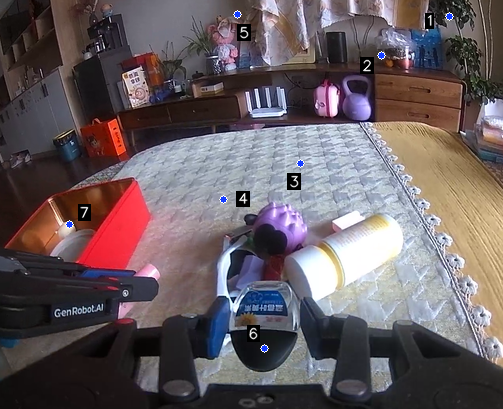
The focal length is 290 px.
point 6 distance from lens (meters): 0.114
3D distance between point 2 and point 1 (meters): 0.548
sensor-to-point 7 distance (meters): 0.375
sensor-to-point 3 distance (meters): 0.464
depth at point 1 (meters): 1.098
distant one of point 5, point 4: point 5
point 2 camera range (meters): 1.563
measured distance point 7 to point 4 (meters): 0.236
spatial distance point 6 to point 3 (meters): 0.380
